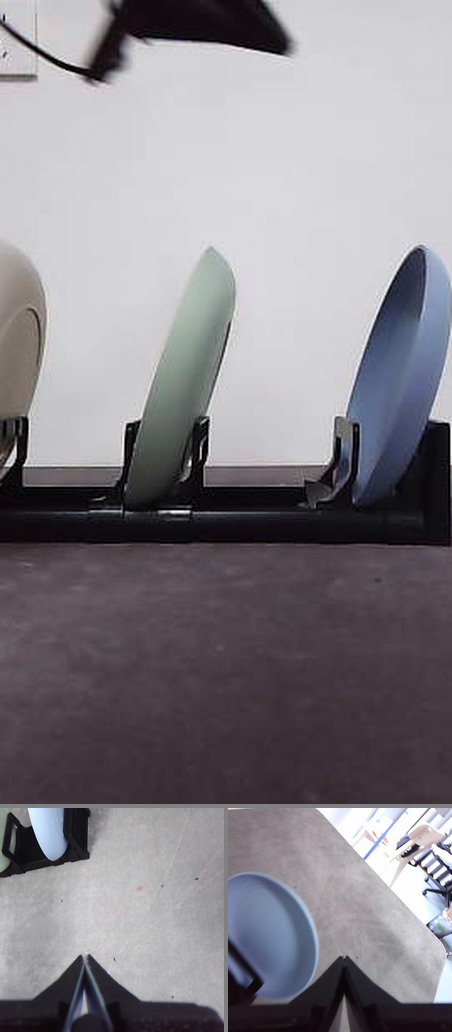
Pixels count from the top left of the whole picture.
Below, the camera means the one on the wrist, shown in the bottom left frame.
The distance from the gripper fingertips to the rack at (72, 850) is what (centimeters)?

around 32.3 centimeters

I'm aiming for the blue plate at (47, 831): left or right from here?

left

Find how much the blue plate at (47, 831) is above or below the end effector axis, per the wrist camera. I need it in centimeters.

8.1 centimeters up

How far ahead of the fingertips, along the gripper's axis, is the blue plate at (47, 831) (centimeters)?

around 24.0 centimeters

